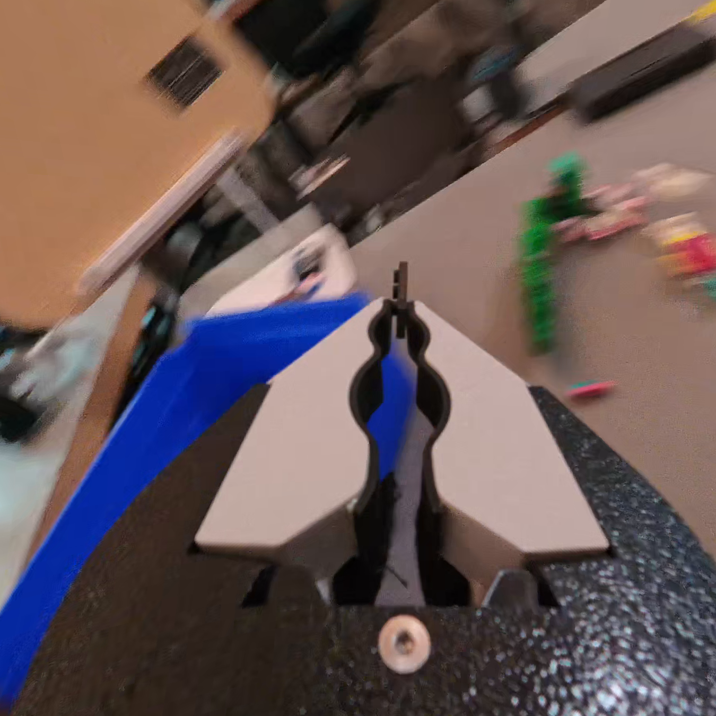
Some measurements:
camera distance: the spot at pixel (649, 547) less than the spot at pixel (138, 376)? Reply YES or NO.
YES.
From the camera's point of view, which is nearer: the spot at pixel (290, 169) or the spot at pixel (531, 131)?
The spot at pixel (531, 131).
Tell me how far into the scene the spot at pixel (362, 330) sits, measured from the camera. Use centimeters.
11.5cm.
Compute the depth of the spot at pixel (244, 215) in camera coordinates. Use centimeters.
248.2cm.
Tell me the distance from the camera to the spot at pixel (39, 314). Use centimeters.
41.7cm.
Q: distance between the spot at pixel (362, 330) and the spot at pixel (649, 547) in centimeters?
7.8cm.
